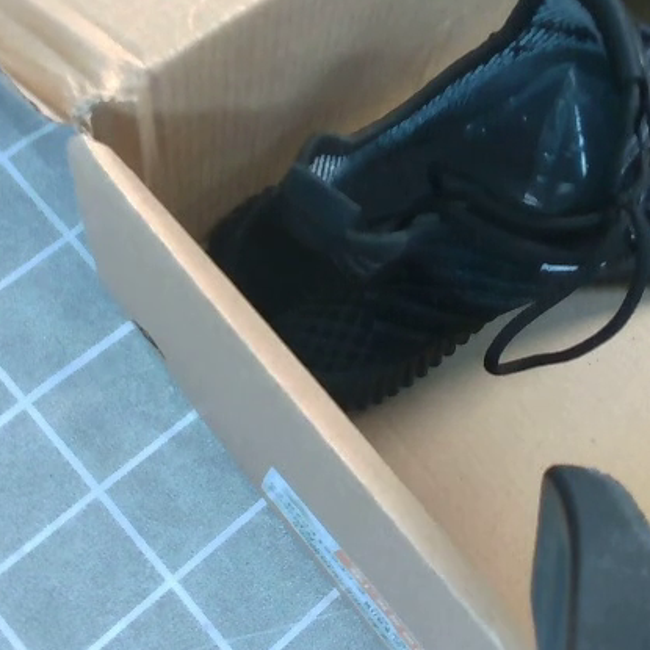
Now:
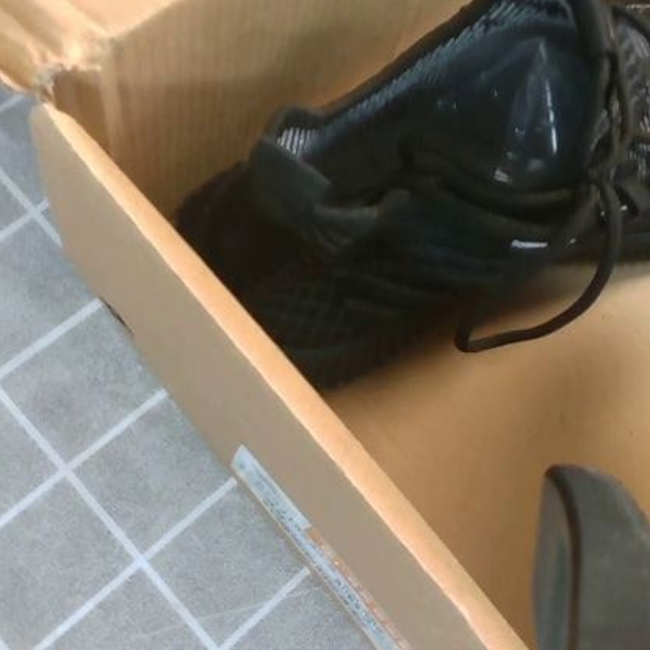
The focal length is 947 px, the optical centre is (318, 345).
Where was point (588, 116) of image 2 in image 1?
[618, 141]
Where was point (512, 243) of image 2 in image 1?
[542, 266]
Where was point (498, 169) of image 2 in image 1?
[528, 193]
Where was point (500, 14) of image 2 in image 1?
[529, 41]
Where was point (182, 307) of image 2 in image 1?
[215, 332]
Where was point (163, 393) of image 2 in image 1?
[194, 415]
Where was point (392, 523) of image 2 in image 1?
[423, 548]
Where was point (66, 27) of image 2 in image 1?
[104, 59]
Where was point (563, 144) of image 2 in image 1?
[592, 169]
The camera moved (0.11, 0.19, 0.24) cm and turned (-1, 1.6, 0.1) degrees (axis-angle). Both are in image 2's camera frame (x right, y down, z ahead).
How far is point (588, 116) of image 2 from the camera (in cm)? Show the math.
In image 1: (618, 141)
Lens distortion: small
Without the rotation = (618, 141) rotated by (1, -1.6, -0.1) degrees = (590, 125)
Shift in y = 125 - 116 = 9 px, too small to triangulate
Depth by eye ≈ 26.4 cm
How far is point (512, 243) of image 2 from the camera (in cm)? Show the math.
In image 1: (542, 266)
Lens distortion: small
Without the rotation = (542, 266) rotated by (1, -1.6, -0.1) degrees = (514, 250)
Shift in y = 250 - 243 = 7 px, too small to triangulate
Depth by eye ≈ 28.5 cm
